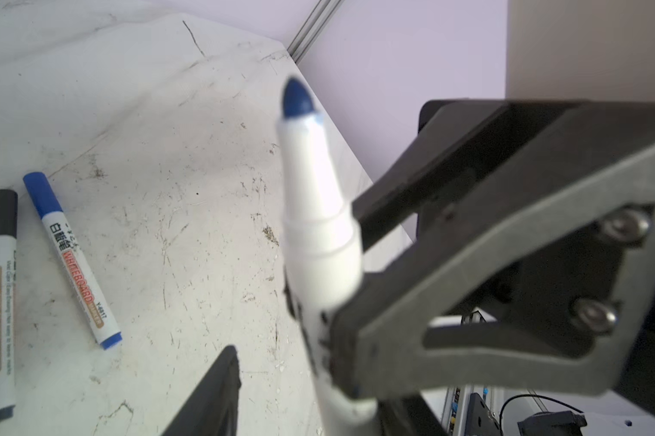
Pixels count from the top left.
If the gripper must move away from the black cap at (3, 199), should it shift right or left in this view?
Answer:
right
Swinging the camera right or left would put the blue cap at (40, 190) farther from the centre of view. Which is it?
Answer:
right
